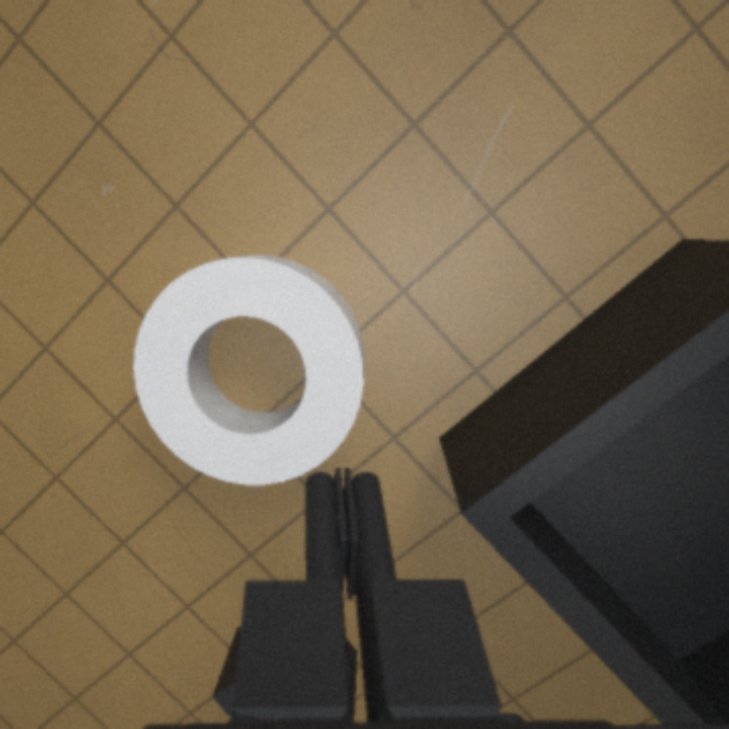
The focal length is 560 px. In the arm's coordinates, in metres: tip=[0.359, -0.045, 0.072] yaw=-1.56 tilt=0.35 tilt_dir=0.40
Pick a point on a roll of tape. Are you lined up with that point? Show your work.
Roll of tape: pixel (201, 403)
Spot straight below the gripper: (348, 445)
Offset right in the picture ≈ -0.040 m
Offset up in the picture ≈ 0.016 m
Picture right, in the arm's axes = (cos(yaw), sin(yaw)) = (cos(-1.56), sin(-1.56)) = (0.011, -1.000)
Picture up, in the arm's axes = (-sin(yaw), cos(yaw)) = (1.000, 0.011)
Move = offset right × picture right + offset up × picture up = -0.040 × (0.011, -1.000) + 0.016 × (1.000, 0.011) = (0.016, 0.040) m
Goal = tip + move = (0.359, -0.045) + (0.016, 0.040) = (0.375, -0.005) m
Distance to move = √(0.016² + 0.040²) = 0.043 m
Lined up (within 0.02 m)? 0.043 ≥ 0.02, so no
